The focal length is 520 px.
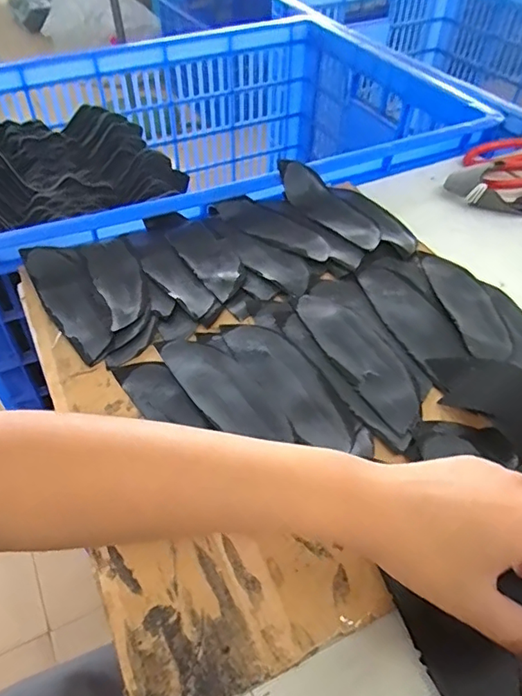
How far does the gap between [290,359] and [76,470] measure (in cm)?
19.8

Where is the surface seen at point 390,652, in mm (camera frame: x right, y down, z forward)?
(67, 158, 263)

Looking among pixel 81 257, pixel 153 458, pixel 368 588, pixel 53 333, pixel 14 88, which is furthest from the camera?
pixel 14 88

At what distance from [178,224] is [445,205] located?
0.279 m

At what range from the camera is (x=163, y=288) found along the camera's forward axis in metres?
0.445

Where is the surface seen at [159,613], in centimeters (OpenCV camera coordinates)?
(-5.4, 14.2, 26.6)

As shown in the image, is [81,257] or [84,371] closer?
[84,371]

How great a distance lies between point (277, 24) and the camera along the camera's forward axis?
2.965ft

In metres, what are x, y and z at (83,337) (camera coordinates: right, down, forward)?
(-0.141, -0.008, 0.403)

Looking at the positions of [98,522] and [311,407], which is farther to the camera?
[311,407]

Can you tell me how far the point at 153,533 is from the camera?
0.813 ft

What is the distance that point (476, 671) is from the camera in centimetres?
25.1

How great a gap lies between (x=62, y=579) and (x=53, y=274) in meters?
0.804

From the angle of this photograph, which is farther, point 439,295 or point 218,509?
point 439,295

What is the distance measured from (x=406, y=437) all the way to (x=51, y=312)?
298 mm

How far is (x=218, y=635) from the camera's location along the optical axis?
10.24 inches

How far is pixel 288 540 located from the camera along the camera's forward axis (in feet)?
0.968

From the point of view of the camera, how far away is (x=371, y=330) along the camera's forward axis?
1.369 feet

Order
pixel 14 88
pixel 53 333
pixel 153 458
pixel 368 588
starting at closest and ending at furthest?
pixel 153 458 → pixel 368 588 → pixel 53 333 → pixel 14 88

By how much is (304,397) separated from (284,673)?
0.172 meters

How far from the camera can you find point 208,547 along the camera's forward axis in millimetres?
294

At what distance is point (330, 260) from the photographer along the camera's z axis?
47.5 cm

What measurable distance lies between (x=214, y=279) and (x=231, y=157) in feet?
2.143
